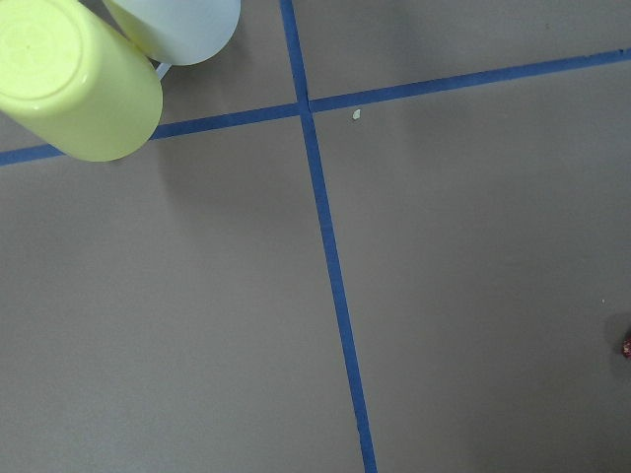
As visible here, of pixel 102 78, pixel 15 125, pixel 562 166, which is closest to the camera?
pixel 102 78

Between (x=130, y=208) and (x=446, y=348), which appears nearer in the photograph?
(x=130, y=208)

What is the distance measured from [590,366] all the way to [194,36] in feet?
1.265

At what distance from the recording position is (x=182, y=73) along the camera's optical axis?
13.54 inches

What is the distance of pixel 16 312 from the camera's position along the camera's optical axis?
0.341 metres

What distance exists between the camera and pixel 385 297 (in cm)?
36.3

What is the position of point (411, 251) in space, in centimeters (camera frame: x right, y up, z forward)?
(7.6, -1.0, 36.3)

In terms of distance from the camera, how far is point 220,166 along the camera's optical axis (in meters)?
0.349

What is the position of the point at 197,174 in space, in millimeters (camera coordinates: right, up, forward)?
(-90, 49, 348)

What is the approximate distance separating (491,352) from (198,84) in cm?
31.2

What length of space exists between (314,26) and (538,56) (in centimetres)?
18.0

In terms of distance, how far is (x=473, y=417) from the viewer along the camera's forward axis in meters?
0.373

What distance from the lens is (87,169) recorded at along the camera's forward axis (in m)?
0.341

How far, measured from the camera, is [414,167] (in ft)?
1.182

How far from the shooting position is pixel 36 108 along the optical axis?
0.623ft

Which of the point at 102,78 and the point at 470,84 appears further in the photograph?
the point at 470,84

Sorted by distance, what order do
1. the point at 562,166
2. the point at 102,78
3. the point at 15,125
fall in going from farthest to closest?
the point at 562,166 → the point at 15,125 → the point at 102,78

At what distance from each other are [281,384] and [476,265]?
18.2cm

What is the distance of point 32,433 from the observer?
0.346 metres

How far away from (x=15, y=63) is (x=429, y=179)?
276 millimetres

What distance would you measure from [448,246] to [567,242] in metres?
0.100

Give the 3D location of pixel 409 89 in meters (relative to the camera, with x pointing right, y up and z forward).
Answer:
(0.073, 0.117, 0.357)

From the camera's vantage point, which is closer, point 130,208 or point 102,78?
point 102,78
